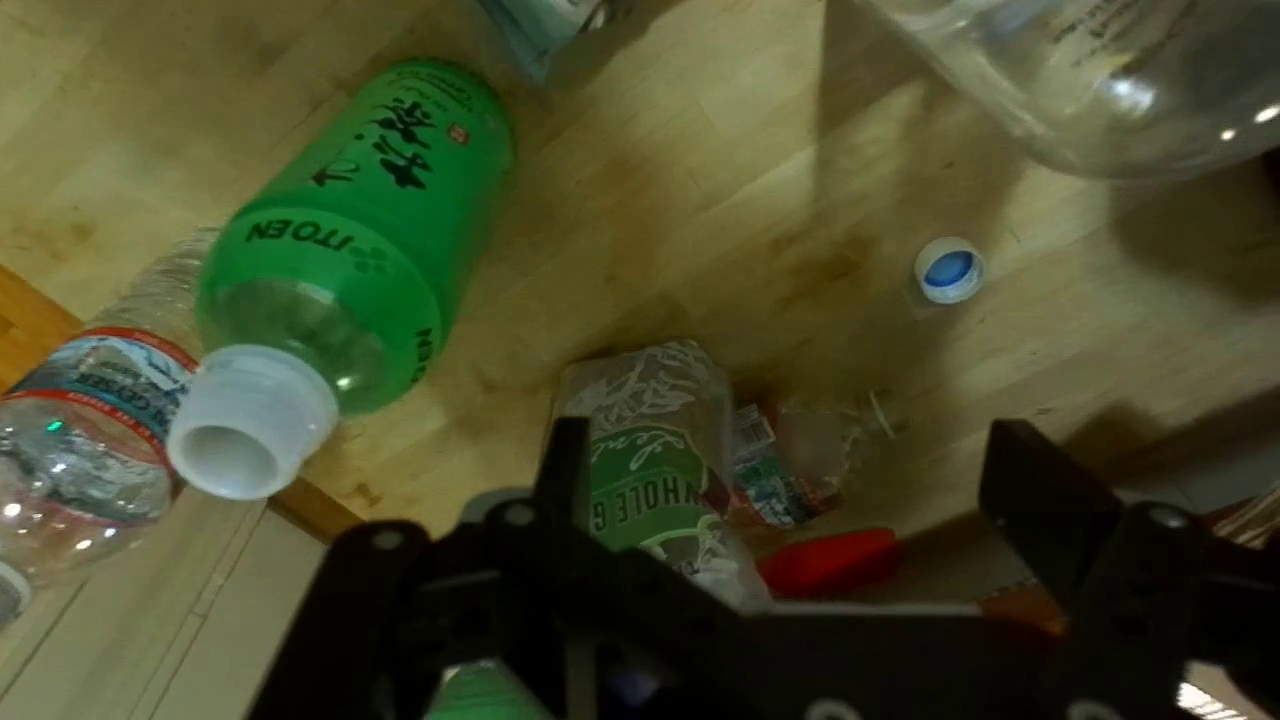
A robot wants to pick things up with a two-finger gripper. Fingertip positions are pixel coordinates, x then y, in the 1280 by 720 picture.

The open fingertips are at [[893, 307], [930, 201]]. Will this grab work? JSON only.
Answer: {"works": false, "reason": "slips"}

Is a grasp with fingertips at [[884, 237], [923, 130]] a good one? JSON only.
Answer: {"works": false, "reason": "misses"}

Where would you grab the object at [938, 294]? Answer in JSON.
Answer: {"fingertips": [[942, 309], [955, 220]]}

